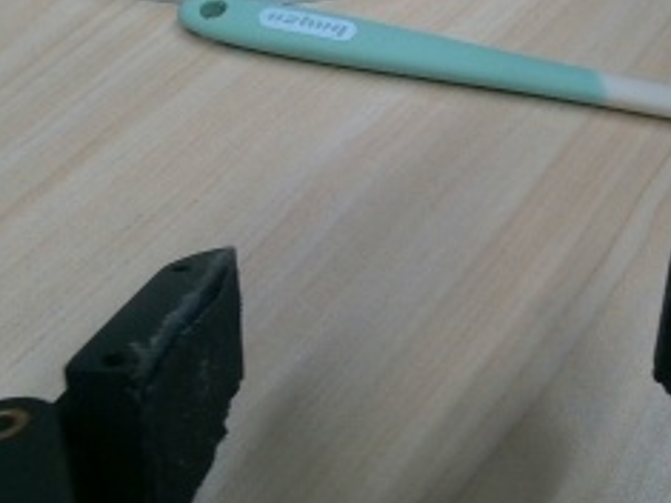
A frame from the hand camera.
Out of the spot at pixel (72, 130) and the spot at pixel (272, 364), which one is the farther away? Answer in a sentence. The farther one is the spot at pixel (72, 130).
Camera distance of the spot at pixel (35, 287)? [meters] Tell me briefly. Estimated at 0.133m.
What is the depth value of the spot at pixel (344, 501)? [meters] Answer in a sentence. Its depth is about 0.113m.
Which of the two, the spot at pixel (286, 112) or the spot at pixel (135, 304), is further from the camera? Answer in a sentence. The spot at pixel (286, 112), it's more distant.
i need the depth for the spot at pixel (35, 221)
[meters] Tell me briefly. Roughly 0.140m.
